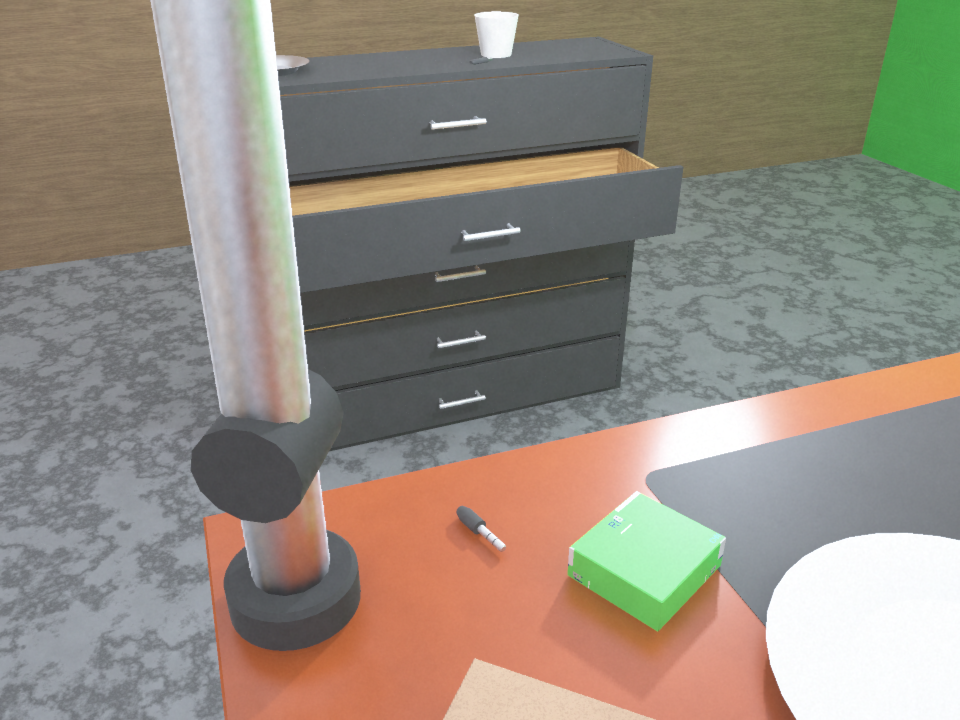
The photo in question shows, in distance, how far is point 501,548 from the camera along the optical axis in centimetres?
63.4

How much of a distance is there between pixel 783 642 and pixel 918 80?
3.769 m

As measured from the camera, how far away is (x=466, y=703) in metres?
0.462

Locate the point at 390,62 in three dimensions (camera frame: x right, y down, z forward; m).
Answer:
(-0.184, -0.612, 1.725)

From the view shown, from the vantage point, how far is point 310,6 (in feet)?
9.187

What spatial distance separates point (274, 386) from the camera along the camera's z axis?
47.6cm

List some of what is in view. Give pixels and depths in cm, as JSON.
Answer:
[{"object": "box", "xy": [646, 559], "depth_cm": 59.3}]

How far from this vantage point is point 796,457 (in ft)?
2.436

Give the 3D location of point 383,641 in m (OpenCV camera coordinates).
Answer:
(-0.065, 0.191, 0.568)

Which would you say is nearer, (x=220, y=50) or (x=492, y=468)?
(x=220, y=50)

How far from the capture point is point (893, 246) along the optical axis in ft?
9.912

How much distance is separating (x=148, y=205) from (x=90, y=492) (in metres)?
1.390

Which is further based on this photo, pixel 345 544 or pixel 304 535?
pixel 345 544

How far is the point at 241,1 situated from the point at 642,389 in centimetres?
191.6

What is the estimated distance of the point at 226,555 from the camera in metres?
0.639

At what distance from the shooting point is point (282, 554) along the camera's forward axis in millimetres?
539

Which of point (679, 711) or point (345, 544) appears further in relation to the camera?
point (345, 544)

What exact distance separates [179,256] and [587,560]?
2.660 m
